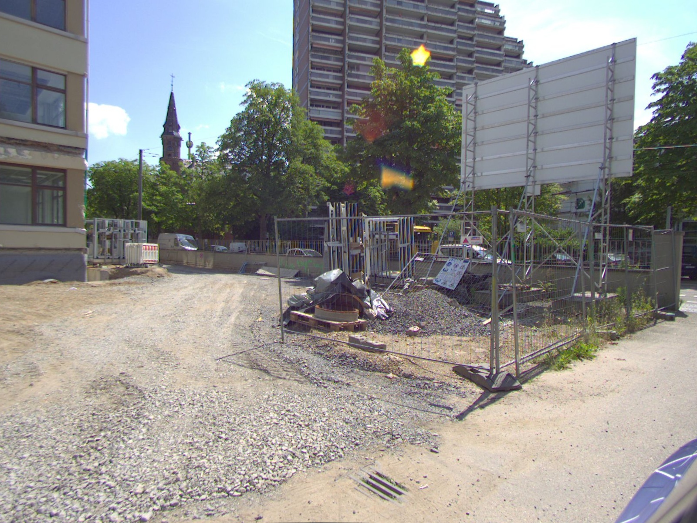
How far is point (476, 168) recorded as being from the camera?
14888 mm

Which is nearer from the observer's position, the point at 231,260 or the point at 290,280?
the point at 290,280

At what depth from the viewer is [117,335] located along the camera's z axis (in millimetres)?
7155

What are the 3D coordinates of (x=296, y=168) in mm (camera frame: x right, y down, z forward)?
(-3419, -5843, 27862)

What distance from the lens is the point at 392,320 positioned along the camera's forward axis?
8.06 meters

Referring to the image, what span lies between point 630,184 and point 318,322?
32.6 meters

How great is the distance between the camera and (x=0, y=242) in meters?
17.1

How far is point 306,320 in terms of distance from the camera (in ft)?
25.3

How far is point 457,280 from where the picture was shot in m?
12.4

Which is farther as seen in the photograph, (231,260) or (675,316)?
(231,260)

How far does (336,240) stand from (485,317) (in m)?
3.70

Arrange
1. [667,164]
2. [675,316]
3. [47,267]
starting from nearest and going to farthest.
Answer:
[675,316] → [47,267] → [667,164]

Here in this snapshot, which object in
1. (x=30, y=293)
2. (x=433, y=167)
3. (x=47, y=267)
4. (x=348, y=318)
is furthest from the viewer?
(x=433, y=167)

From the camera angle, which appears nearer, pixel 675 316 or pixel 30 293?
pixel 675 316

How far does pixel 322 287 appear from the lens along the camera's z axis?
8510 mm

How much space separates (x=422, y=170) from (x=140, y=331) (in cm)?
1852

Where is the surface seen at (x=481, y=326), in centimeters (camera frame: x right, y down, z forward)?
(254, 119, 848)

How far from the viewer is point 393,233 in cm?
1570

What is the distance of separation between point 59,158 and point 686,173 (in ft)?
119

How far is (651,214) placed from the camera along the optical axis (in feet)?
93.1

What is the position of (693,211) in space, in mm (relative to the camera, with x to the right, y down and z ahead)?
(23393, -3309, 30953)

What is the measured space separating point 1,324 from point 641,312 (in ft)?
41.8

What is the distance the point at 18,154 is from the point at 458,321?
19068 millimetres
